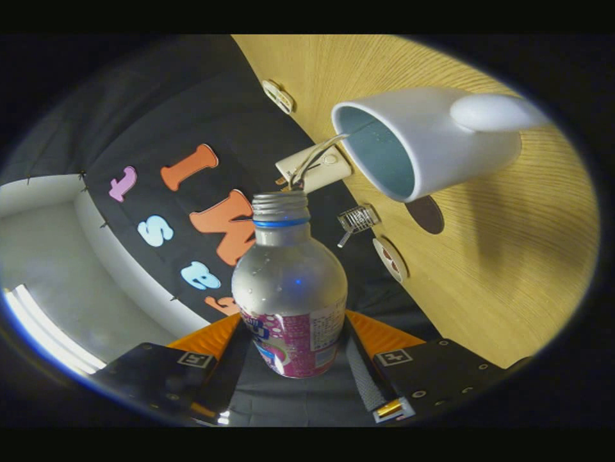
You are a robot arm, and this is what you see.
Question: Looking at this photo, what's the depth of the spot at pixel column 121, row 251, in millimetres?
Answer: 1252 millimetres or so.

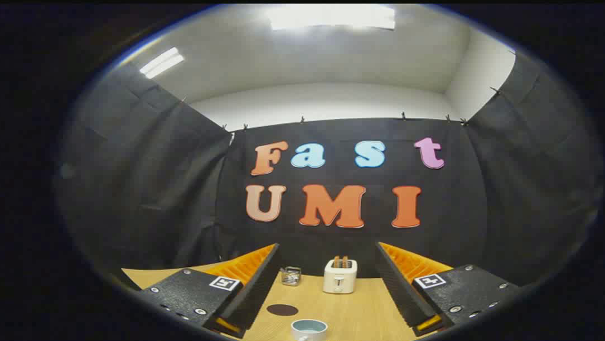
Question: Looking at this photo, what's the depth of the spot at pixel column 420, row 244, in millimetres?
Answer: 799 millimetres or so.

